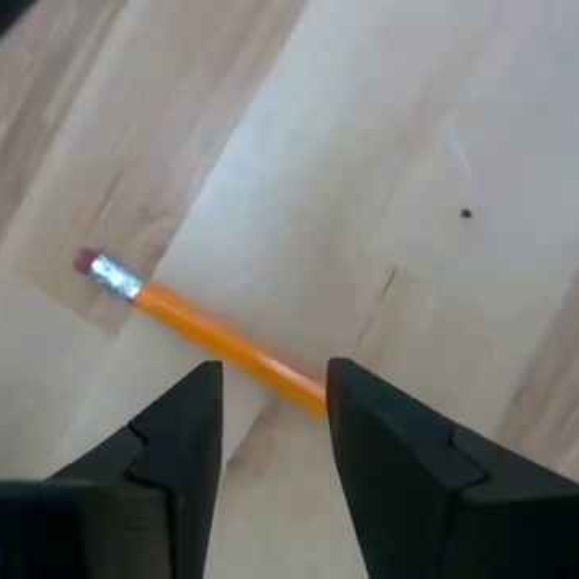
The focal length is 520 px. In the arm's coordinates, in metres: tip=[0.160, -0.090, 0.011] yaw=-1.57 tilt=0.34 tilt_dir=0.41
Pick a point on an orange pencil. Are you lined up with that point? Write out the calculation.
Orange pencil: pixel (193, 327)
Spot straight below the gripper: (284, 363)
Gap right in the picture ≈ -0.025 m
Gap up in the picture ≈ 0.009 m
Picture right, in the arm's axes = (cos(yaw), sin(yaw)) = (cos(-1.57), sin(-1.57)) = (0.001, -1.000)
Picture up, in the arm's axes = (-sin(yaw), cos(yaw)) = (1.000, 0.001)
Move = gap right · picture right + gap up · picture up = -0.025 · (0.001, -1.000) + 0.009 · (1.000, 0.001) = (0.009, 0.025) m
Goal = tip + move = (0.160, -0.090) + (0.009, 0.025) = (0.169, -0.065) m
Distance to move = √(0.009² + 0.025²) = 0.027 m
Lined up (within 0.02 m)? 0.027 ≥ 0.02, so no
